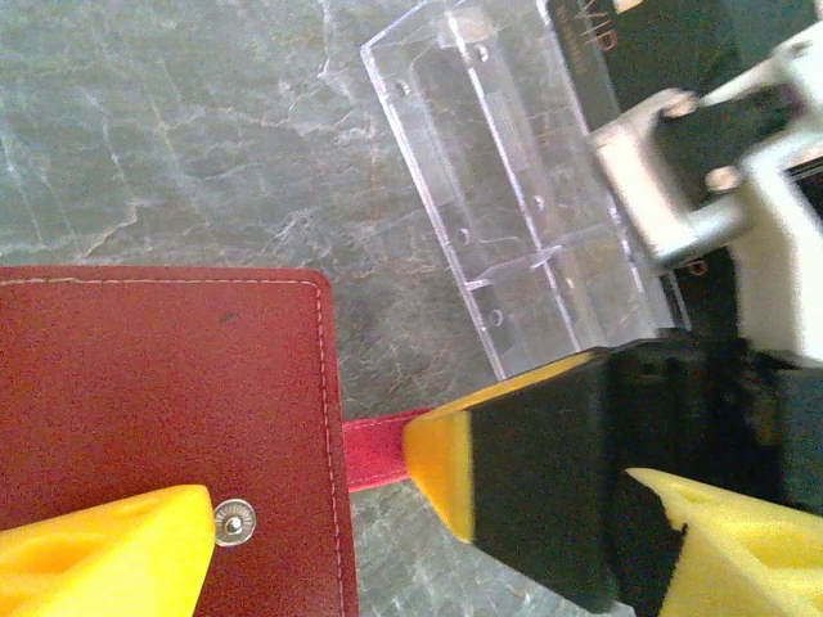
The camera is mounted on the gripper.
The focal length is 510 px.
Query: Does the snap lie on the left-hand or right-hand side of the gripper?
Result: left
Query: How far must you still advance to be level with the wallet in inches? Leave out the unit.
Result: 0.4
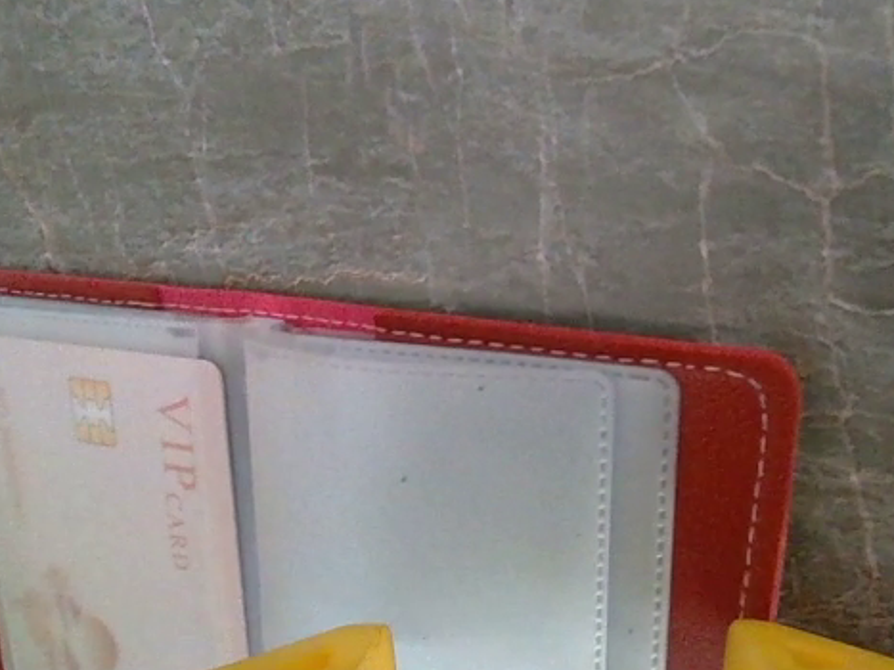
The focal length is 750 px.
Query: Does the floppy red wallet near (720, 475) lie on the left-hand or right-hand side of the gripper?
Result: right
Query: How far must you still advance to be level with the floppy red wallet near (720, 475) in inches? Leave out the unit.
Result: 0.6
